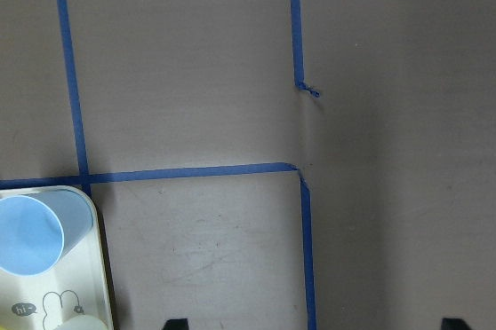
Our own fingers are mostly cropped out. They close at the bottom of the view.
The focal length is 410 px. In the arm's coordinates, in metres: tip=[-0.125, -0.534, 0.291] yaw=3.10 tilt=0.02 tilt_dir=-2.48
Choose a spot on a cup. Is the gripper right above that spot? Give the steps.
Cup: at (44, 223)
Spot straight below the gripper: (296, 203)
Gap right in the image ≈ -0.277 m
Gap up in the image ≈ -0.017 m
Image right, in the arm's axes = (cos(yaw), sin(yaw)) = (cos(3.10), sin(3.10)) = (-0.999, 0.042)
Image up, in the arm's axes = (-sin(yaw), cos(yaw)) = (-0.042, -0.999)
Move = gap right · image right + gap up · image up = -0.277 · (-0.999, 0.042) + (-0.017) · (-0.042, -0.999) = (0.277, 0.005) m
Target = tip + move = (-0.125, -0.534) + (0.277, 0.005) = (0.152, -0.529) m
Distance to move = √(0.277² + 0.005²) = 0.277 m
Lined up (within 0.02 m)? 0.277 ≥ 0.02, so no
